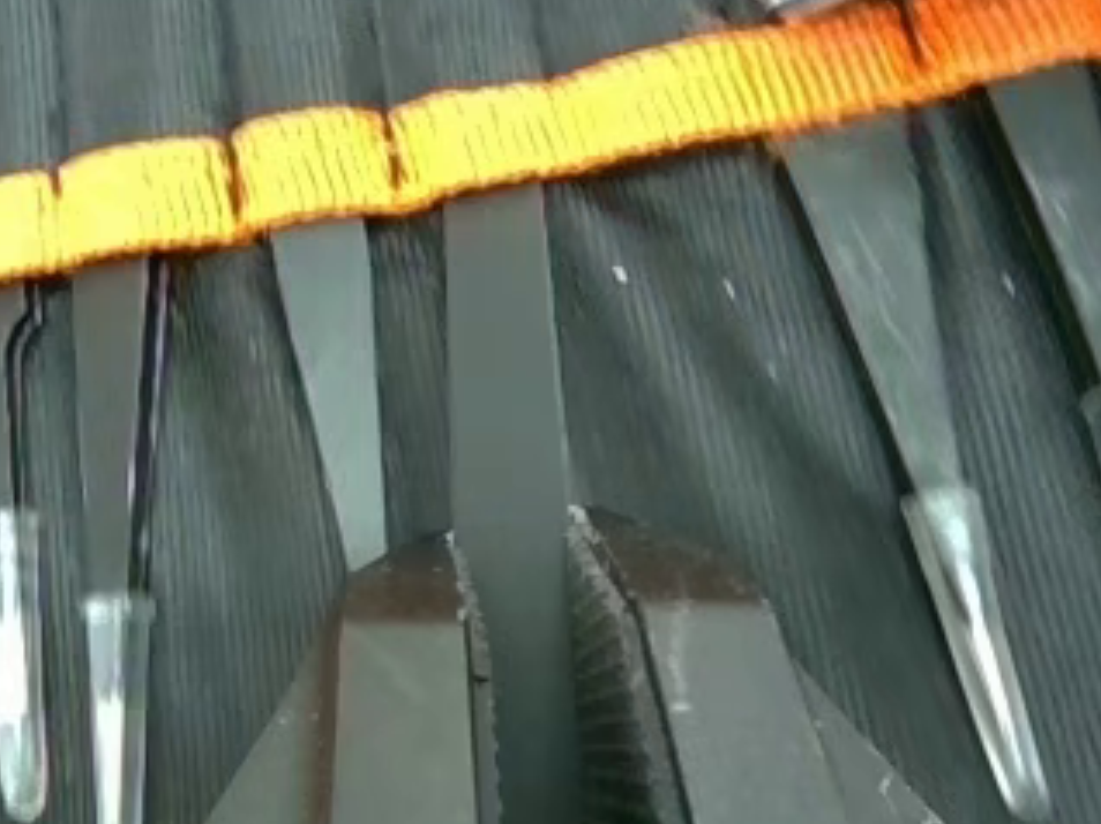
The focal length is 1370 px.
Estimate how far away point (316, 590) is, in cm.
11.4
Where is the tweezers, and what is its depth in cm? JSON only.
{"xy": [943, 482], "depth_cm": 10.7}
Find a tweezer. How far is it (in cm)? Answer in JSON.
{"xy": [496, 344], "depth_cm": 11.7}
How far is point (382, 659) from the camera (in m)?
0.074
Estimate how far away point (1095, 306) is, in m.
0.109
